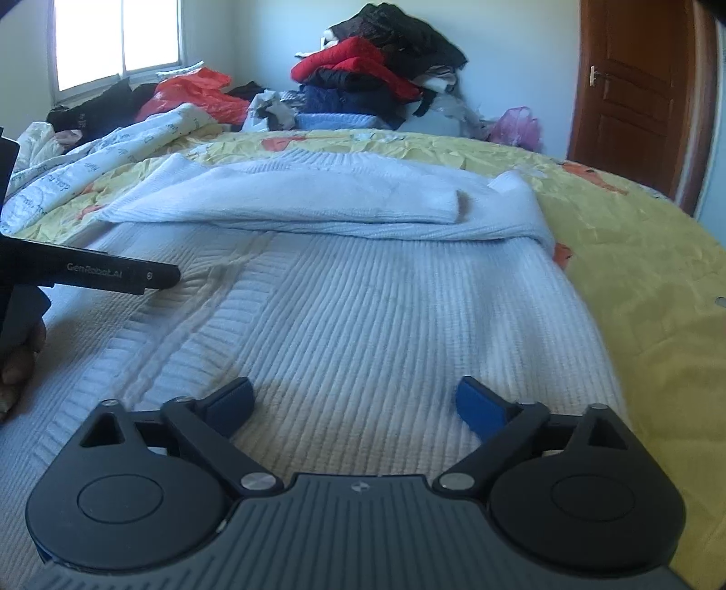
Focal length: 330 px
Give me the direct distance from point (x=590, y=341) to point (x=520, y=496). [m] About 0.134 m apart.
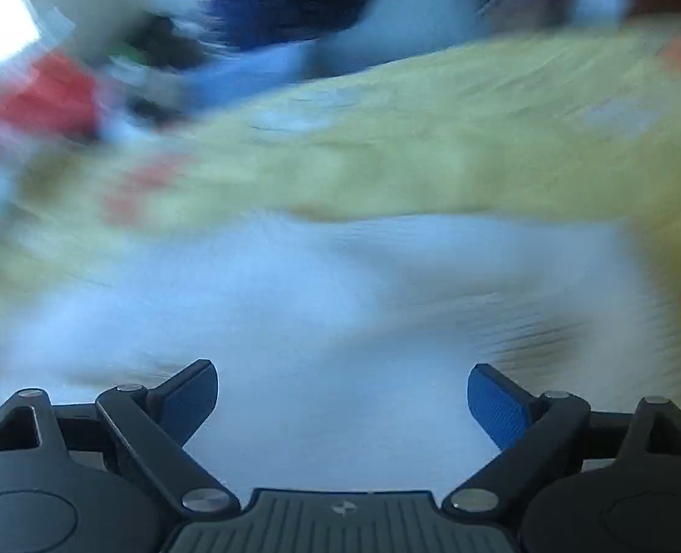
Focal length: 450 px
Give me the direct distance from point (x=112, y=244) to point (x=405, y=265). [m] About 0.278 m apart.
